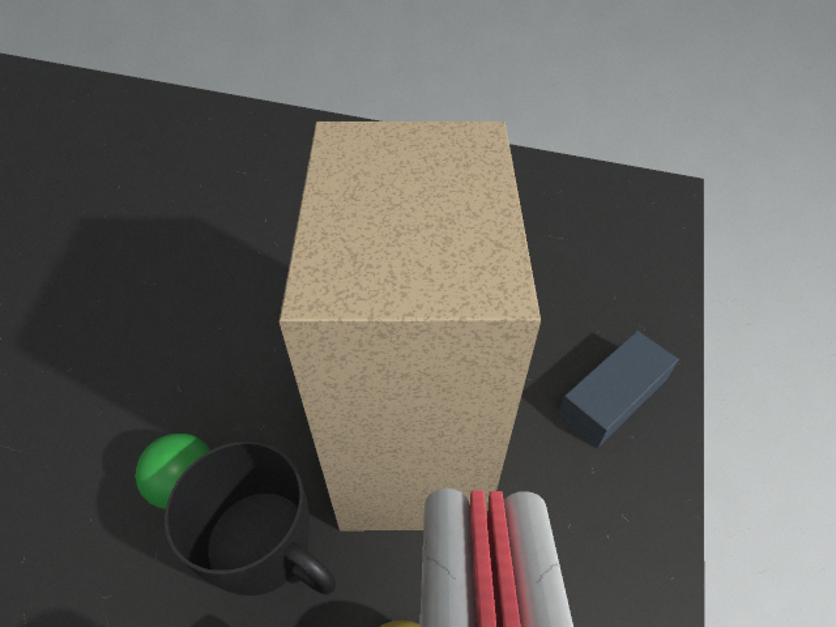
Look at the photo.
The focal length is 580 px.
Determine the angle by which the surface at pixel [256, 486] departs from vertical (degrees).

9

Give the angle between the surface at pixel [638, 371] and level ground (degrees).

0

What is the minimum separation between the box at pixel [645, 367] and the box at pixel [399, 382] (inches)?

2.6

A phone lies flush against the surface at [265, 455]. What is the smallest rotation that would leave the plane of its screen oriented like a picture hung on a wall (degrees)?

1

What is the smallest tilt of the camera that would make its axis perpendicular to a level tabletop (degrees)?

40

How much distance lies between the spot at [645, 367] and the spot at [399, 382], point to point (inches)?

11.3

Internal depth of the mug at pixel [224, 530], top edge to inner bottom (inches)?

2.7

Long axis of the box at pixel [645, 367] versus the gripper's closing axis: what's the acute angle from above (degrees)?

44

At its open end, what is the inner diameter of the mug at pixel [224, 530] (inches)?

3.2

